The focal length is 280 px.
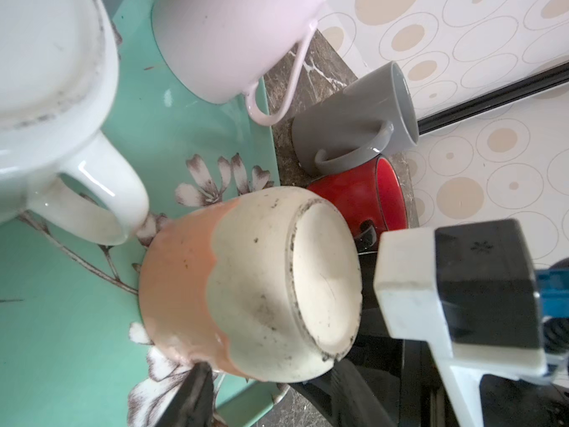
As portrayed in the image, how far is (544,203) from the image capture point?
66.3cm

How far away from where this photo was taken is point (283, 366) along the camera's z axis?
0.106 metres

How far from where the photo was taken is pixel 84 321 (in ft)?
0.421

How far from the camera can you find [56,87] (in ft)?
0.219

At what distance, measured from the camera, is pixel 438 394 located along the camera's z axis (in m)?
0.136

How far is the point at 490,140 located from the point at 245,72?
77.7 centimetres

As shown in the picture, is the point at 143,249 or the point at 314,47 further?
the point at 314,47

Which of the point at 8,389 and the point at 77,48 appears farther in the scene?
the point at 8,389

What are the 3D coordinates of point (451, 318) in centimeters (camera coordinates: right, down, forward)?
(5.5, 3.2, 9.5)

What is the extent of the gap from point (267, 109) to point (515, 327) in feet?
0.739

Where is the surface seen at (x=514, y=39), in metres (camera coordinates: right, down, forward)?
(0.452, -0.321, 0.584)

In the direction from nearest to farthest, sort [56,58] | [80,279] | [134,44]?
[56,58] < [80,279] < [134,44]

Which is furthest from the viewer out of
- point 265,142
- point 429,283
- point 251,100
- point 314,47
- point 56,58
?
point 314,47

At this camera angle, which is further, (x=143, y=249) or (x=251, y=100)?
(x=251, y=100)

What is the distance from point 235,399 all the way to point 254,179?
0.518 ft

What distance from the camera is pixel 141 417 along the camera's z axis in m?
0.139

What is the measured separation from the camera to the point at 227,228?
0.384 feet

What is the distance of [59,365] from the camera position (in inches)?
4.64

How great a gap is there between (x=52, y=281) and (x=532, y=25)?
798mm

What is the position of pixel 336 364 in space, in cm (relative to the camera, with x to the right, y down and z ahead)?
(1.6, 4.5, 9.0)

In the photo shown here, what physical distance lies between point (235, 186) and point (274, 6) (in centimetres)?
11.7

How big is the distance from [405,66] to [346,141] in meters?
0.458

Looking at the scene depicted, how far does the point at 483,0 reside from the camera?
49.6cm
